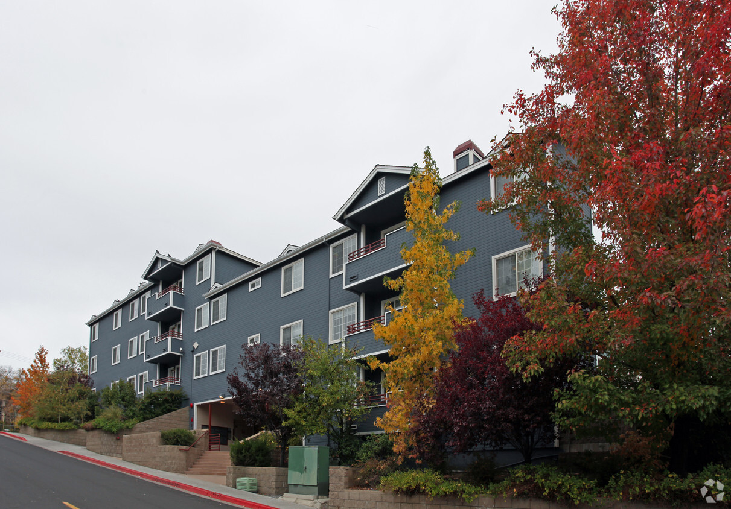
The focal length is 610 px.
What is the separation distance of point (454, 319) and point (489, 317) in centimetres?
211

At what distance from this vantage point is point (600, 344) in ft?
39.0

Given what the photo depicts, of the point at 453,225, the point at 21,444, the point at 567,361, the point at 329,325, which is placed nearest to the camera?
the point at 567,361

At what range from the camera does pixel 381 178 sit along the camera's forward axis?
83.1ft

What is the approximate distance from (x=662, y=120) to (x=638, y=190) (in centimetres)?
206

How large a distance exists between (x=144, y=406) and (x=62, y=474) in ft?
44.9

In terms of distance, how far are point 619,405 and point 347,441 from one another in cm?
1280

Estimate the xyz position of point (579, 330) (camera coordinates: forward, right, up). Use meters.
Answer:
(11.49, 4.01, -1.43)

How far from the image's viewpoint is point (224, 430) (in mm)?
37094

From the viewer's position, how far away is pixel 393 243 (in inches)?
931

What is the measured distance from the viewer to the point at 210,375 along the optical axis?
35.8 meters

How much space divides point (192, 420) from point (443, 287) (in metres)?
24.0

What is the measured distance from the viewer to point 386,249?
24.0 m

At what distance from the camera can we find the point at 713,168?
34.0ft

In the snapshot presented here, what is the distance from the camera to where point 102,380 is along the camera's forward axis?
5266cm

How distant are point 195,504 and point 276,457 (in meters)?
6.45

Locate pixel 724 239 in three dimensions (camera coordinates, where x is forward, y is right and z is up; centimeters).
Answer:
(966, 565, 24)

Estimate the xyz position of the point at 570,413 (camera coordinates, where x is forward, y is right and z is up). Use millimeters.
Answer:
(13094, 4381, -3395)

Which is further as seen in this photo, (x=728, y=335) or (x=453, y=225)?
(x=453, y=225)

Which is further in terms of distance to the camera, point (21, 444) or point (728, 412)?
point (21, 444)

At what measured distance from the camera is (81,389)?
41.6 m

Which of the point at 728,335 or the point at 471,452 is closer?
the point at 728,335

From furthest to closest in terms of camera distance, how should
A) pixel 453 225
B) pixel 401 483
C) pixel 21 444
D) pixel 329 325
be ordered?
pixel 21 444 > pixel 329 325 > pixel 453 225 > pixel 401 483
